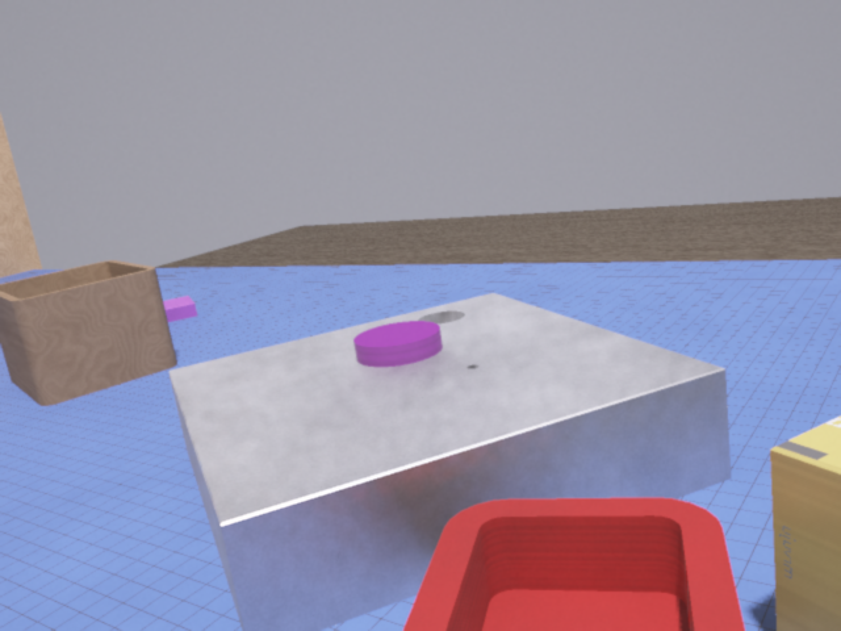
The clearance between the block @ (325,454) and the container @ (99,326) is 13.8 centimeters.
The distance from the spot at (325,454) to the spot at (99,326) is 27.2 centimeters.
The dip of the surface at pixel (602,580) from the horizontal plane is 90 deg.
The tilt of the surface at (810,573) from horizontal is 90 deg.
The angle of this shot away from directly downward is 76 deg.
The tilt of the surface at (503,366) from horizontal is 0 deg.
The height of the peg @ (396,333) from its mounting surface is 0.8 centimeters.
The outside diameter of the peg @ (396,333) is 3.4 centimeters.
